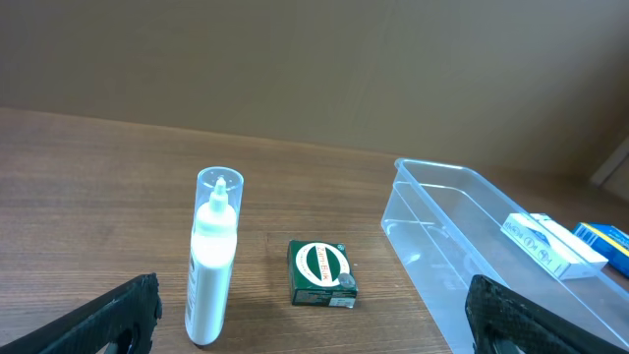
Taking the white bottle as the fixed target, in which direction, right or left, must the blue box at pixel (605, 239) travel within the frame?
Left.
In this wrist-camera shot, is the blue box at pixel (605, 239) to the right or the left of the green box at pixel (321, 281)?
Right.
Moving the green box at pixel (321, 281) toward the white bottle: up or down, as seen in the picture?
Up.
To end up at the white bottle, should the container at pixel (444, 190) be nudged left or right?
Left.
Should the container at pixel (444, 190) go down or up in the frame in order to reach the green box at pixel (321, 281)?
Down.
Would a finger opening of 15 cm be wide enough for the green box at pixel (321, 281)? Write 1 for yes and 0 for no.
1
